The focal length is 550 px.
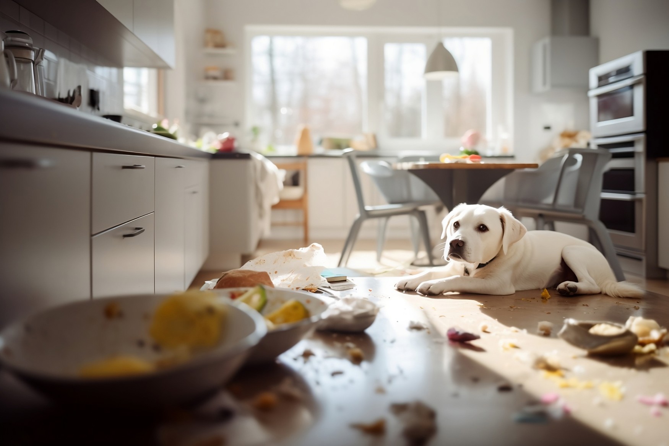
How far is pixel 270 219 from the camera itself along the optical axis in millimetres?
6145

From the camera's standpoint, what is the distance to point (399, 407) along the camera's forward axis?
0.53 metres

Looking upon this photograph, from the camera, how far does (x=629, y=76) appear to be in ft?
14.5

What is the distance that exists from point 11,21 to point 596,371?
7.67 feet

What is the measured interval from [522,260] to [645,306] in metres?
0.62

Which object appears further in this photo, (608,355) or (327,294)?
(327,294)

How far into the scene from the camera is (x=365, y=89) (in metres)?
7.21

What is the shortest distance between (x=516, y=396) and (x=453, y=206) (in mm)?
3168

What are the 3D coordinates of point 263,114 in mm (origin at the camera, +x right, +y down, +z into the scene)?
(-922, -1414, 7184)

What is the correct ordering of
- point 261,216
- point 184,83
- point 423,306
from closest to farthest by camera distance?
point 423,306
point 261,216
point 184,83

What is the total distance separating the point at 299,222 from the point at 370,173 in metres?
2.30

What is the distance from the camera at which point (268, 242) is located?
253 inches

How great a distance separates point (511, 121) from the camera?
7.04 m

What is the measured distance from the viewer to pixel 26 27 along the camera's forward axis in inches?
89.9

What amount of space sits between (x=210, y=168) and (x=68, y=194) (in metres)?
3.26

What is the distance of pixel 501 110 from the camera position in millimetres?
7262

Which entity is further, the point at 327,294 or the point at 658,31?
the point at 658,31

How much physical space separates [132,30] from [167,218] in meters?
0.94

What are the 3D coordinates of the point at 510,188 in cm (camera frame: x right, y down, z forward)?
(148, -29, 463)

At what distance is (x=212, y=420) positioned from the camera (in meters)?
0.47

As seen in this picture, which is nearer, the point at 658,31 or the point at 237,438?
the point at 237,438

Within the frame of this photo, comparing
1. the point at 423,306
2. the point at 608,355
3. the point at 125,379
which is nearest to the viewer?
the point at 125,379

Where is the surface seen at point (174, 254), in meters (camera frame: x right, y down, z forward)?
(-0.78, 0.15, 2.69)
